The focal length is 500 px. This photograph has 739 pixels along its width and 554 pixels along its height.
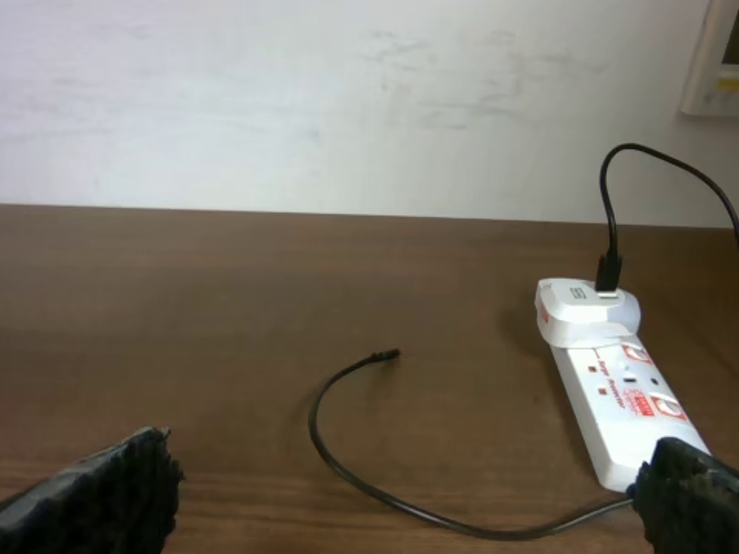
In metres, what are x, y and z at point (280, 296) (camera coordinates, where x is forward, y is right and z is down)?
(0.465, -0.079, 0.018)

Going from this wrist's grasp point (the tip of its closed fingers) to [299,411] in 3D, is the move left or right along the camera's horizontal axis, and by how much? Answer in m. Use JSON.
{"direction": "left", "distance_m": 0.054}

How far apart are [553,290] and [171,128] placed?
46.2 cm

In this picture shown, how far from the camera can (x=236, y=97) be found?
56.7 cm

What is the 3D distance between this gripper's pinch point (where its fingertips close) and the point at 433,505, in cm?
20.4

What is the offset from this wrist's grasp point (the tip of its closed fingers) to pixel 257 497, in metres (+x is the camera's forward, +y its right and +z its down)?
(0.188, -0.069, 0.088)

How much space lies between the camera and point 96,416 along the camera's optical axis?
339 mm

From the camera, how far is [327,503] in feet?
0.911

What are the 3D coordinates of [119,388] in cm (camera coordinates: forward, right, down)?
(36.2, -17.2, 7.8)

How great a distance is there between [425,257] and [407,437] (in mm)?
246

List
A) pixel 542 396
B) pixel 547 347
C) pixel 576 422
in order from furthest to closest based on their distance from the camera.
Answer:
1. pixel 547 347
2. pixel 542 396
3. pixel 576 422

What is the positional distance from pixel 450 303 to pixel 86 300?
0.321 meters

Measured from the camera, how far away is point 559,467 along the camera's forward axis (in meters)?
0.294

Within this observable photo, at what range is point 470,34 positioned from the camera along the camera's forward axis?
1.697 ft

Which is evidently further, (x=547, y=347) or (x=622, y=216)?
(x=622, y=216)

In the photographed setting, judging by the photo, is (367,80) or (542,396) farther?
(367,80)

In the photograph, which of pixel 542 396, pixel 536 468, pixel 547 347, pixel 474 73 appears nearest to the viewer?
pixel 536 468

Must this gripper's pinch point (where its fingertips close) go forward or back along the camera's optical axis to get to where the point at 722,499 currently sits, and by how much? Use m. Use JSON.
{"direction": "back", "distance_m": 0.027}

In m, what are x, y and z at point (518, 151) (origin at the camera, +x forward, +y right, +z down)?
(0.574, 0.175, -0.148)

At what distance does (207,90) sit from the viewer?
22.22 inches

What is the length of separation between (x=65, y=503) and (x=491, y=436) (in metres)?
0.283

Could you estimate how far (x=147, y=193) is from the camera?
2.065 feet

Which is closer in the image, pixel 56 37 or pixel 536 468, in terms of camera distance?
pixel 536 468

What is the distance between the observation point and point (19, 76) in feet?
1.875

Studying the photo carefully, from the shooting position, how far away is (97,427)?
0.331 metres

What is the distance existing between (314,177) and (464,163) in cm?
17.9

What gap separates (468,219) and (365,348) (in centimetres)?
28.5
